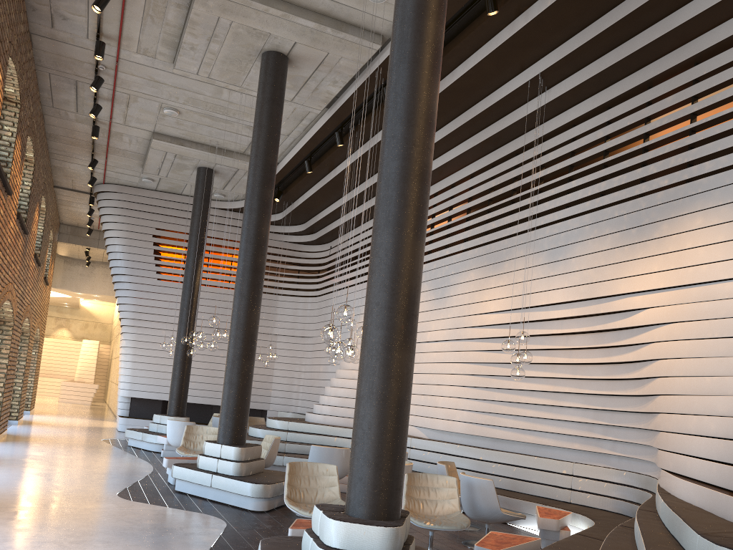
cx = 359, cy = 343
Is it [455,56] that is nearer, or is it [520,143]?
[455,56]

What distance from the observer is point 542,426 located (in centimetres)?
854

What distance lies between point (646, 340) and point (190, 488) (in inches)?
227

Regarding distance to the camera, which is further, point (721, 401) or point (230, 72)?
point (230, 72)

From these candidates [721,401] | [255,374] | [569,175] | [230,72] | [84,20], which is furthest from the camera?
[255,374]

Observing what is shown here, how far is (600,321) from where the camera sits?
24.0 feet

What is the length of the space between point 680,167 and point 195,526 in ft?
20.4

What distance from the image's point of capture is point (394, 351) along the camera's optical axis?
4.14m

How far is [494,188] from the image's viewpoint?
9732 millimetres

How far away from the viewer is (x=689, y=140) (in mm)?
6333

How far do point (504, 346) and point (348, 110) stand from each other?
15.9ft

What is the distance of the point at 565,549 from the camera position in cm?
536

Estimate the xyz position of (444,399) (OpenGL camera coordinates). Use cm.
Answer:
(136, -90, -1001)

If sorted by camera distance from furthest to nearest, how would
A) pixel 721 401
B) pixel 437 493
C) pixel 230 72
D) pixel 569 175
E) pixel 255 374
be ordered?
pixel 255 374 → pixel 230 72 → pixel 569 175 → pixel 437 493 → pixel 721 401

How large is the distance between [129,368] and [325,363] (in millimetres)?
5675

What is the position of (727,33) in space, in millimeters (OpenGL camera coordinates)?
(3512, 2954, -6016)

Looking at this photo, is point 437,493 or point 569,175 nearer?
point 437,493

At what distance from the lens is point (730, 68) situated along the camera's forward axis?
19.9 ft

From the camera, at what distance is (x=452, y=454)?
969 cm

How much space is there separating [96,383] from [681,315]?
104 feet

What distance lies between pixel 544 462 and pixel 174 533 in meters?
4.96

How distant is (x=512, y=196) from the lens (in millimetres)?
9033

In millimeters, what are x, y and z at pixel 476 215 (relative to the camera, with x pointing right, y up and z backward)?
(1852, 2024, -9974)
